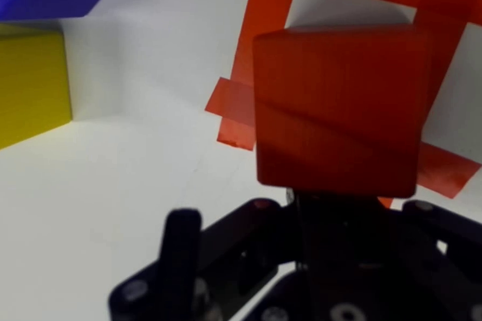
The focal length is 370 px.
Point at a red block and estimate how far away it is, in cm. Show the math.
Pixel: (343, 75)
Edges: (255, 111), (425, 111)
Span in pixels = 425 - 255 = 170 px
Real span: about 4.9 cm
Depth = focal length * real span / span in pixels = 370 * 4.9 / 170 = 10.7 cm
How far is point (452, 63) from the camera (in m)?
0.14
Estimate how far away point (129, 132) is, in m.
0.20
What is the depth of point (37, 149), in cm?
22.0
